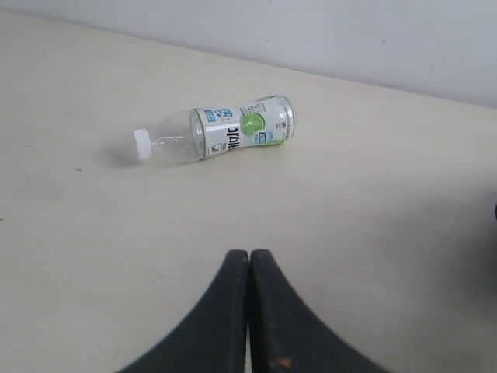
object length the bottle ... 21.5 centimetres
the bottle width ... 6.1 centimetres
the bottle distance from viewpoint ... 49.9 centimetres
